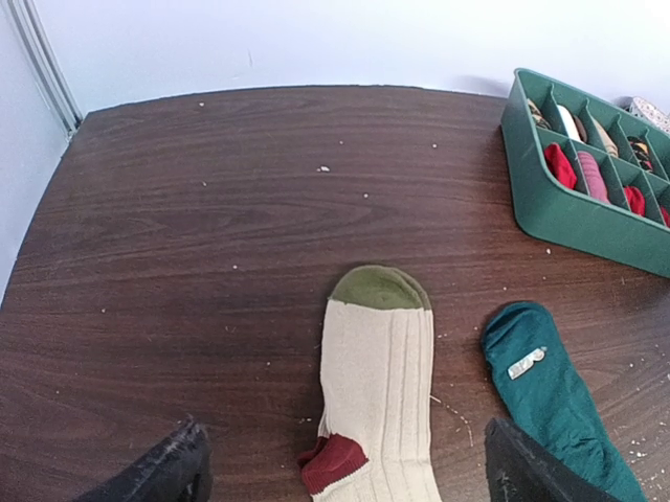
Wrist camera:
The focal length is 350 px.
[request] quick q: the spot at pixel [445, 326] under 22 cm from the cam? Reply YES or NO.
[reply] NO
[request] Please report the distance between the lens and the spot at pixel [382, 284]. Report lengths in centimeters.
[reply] It's about 28 cm away.
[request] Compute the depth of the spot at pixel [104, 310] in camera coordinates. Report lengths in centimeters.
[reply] The spot at pixel [104, 310] sits about 26 cm away.
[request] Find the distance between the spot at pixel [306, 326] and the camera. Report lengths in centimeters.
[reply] Somewhere near 27 cm.
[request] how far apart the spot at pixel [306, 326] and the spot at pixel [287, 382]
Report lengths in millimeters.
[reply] Best guess: 47 mm.
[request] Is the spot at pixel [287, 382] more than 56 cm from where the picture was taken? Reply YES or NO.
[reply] NO
